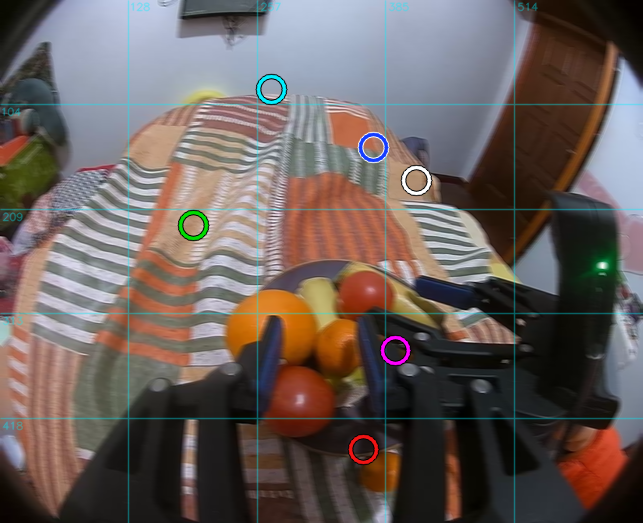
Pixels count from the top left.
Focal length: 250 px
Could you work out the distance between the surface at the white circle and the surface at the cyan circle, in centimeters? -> 97.3 cm
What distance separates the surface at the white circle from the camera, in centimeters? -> 50.3 cm
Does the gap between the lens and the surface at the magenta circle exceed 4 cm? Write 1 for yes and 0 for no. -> 1
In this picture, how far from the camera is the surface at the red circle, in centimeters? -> 13.8 cm
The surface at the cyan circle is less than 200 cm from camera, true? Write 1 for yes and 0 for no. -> 1
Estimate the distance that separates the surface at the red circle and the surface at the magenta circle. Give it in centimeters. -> 11.2 cm
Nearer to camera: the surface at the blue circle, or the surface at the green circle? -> The surface at the green circle
